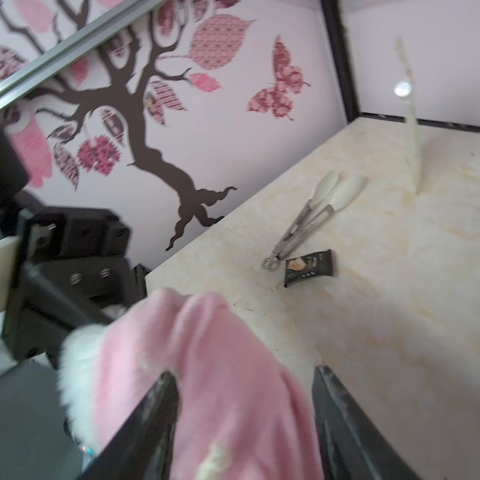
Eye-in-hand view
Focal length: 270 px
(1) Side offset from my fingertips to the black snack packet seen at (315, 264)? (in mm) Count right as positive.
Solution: +120
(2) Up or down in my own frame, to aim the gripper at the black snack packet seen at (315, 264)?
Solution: down
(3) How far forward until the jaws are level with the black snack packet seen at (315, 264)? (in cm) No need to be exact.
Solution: 30
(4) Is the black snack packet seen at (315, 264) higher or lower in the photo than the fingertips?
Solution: higher
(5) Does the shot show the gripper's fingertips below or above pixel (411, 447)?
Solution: above
